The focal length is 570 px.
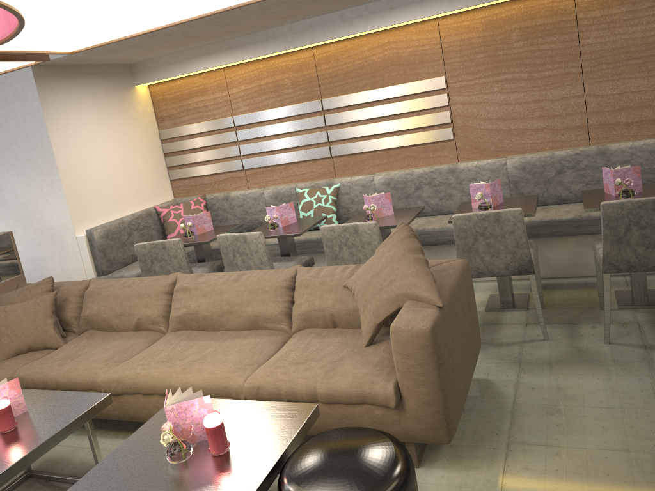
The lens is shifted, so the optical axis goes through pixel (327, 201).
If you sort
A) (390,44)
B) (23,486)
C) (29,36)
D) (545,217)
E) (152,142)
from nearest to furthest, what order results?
1. (29,36)
2. (23,486)
3. (545,217)
4. (390,44)
5. (152,142)

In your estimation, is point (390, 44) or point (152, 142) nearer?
point (390, 44)

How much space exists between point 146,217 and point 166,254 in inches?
47.4

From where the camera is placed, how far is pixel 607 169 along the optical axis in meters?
3.35

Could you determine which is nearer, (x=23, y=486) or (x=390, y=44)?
(x=23, y=486)

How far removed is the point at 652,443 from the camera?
216cm

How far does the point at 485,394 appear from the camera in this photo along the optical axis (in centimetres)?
270

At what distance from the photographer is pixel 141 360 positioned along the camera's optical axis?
2.83 meters

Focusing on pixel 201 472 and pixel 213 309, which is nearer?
pixel 201 472

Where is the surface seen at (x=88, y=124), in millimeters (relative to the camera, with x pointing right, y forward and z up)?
(-2024, 4791, 650)

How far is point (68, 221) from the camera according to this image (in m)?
4.54

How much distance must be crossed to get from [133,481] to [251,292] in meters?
1.25

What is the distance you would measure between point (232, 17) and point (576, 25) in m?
2.43

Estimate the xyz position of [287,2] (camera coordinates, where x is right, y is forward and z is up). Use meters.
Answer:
(-0.26, 3.73, 1.31)

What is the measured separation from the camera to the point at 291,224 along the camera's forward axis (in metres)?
4.26

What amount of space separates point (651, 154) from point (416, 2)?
6.46 feet

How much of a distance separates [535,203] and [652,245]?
31.7 inches

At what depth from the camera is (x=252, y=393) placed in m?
2.42

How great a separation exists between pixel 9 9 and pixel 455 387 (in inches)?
79.1

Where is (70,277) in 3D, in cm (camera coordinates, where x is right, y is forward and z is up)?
(-213, 469, -64)

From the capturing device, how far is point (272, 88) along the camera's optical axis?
198 inches

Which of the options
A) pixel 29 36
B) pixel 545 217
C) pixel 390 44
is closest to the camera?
pixel 29 36

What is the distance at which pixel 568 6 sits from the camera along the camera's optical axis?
4004 millimetres
